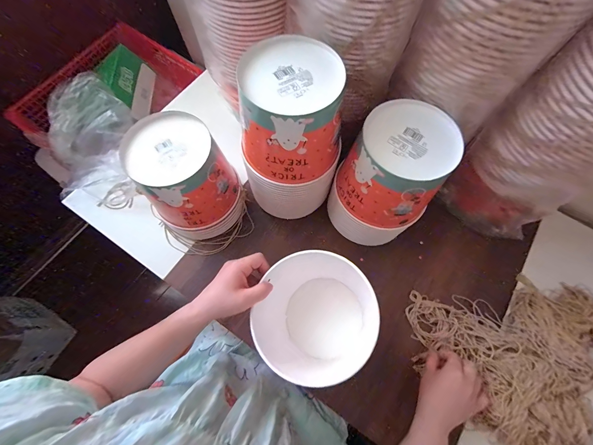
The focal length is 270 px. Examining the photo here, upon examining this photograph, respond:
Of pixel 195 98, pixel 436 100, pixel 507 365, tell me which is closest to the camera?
pixel 436 100

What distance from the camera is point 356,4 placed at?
30.5 cm

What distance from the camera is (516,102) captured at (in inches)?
14.05

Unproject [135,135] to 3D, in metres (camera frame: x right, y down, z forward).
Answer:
(-0.241, -0.131, 0.401)

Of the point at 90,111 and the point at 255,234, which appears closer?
the point at 255,234

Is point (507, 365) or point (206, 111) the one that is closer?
point (507, 365)

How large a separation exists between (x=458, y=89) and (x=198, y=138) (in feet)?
1.169

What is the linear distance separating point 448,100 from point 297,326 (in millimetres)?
414

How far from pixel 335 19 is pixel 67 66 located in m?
0.894

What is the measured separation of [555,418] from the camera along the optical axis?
39.8 centimetres

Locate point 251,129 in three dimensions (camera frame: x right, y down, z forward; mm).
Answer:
(-58, -120, 346)

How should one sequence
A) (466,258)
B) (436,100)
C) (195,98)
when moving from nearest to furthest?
(436,100) → (466,258) → (195,98)

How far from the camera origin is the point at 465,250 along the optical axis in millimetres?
539

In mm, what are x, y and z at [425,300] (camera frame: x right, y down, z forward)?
(237, 143, 492)

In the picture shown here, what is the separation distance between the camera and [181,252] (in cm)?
51.7

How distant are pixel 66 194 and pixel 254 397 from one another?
0.534m

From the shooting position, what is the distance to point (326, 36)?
0.347 m

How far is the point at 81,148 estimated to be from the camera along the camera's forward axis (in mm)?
588

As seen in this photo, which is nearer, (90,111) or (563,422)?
(563,422)

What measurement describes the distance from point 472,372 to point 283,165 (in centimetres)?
41.6

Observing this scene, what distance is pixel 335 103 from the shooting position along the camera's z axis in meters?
0.316

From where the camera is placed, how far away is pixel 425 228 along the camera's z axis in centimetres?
55.3
